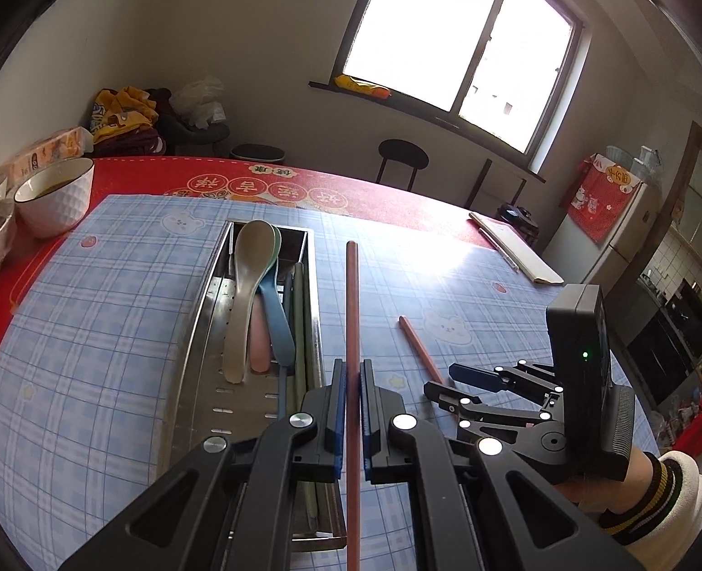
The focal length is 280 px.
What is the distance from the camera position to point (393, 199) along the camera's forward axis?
578mm

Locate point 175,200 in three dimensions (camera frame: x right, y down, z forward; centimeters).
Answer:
(-26.4, -13.0, 34.9)

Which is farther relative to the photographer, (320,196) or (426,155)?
(426,155)

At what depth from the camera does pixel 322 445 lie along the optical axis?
0.232ft

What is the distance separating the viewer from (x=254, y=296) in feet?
0.752

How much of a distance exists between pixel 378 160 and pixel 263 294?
1.239 metres

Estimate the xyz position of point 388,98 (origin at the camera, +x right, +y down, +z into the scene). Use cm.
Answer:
(17.5, -86.7, 108.2)

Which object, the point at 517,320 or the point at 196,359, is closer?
the point at 196,359

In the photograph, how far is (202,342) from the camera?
19.9 centimetres

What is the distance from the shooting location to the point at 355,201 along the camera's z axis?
1.672ft

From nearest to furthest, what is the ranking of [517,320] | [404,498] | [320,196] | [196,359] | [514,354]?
[404,498] < [196,359] < [514,354] < [517,320] < [320,196]

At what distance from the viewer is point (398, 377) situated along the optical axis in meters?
0.237

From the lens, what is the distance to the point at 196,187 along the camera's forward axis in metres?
0.394

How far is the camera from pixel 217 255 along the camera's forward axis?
0.747ft

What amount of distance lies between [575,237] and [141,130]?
7.593ft

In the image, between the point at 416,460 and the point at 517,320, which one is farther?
the point at 517,320

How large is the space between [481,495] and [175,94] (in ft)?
4.148

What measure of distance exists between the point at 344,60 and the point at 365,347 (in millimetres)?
1345

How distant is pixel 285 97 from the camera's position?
100.2cm

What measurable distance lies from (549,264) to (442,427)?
6.579 ft

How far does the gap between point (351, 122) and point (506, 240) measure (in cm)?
90.1

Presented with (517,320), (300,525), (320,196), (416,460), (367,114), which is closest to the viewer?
(416,460)

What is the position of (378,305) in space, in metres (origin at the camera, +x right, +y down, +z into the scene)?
(0.029, 0.021, 0.303)
